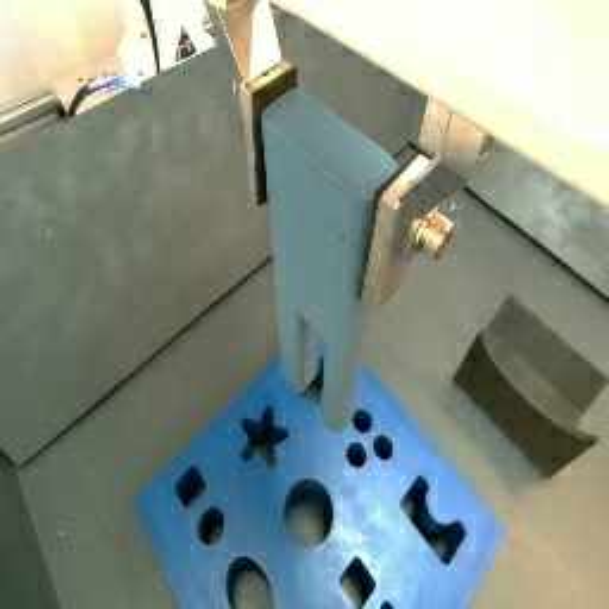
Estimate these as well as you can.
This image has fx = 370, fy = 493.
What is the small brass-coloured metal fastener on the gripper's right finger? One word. Bolt
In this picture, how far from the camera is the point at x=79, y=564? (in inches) 13.5
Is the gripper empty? No, it's holding something.
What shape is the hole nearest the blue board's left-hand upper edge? It is shaped like a star.
